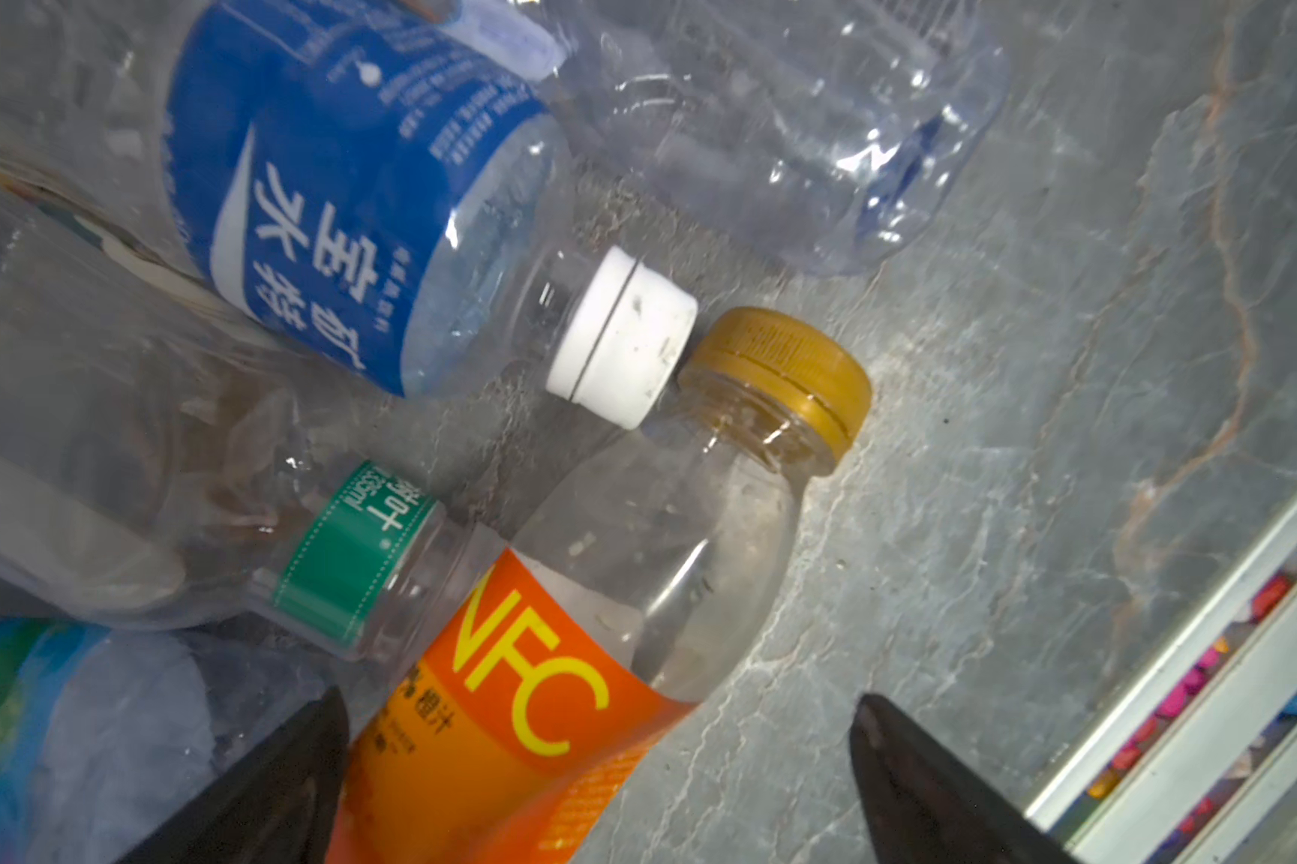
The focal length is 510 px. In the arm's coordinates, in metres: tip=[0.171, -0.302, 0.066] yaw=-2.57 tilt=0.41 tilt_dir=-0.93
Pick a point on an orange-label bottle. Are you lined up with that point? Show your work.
Orange-label bottle: at (499, 751)
Going straight down, the gripper lands at: (582, 735)
Offset right in the image ≈ -0.013 m
Offset up in the image ≈ 0.006 m, ignoring height (the point only appears below the landing spot because of the viewpoint)
Image right, in the arm's axes = (cos(yaw), sin(yaw)) = (cos(-2.57), sin(-2.57)) = (-0.841, -0.541)
Image up, in the arm's axes = (-sin(yaw), cos(yaw)) = (0.541, -0.841)
Move = offset right × image right + offset up × image up = -0.013 × (-0.841, -0.541) + 0.006 × (0.541, -0.841) = (0.014, 0.002) m
Target = tip + move = (0.171, -0.302) + (0.014, 0.002) = (0.185, -0.300) m
Length of the move = √(0.014² + 0.002²) = 0.014 m
Lined up (within 0.02 m)? 0.014 < 0.02, so yes
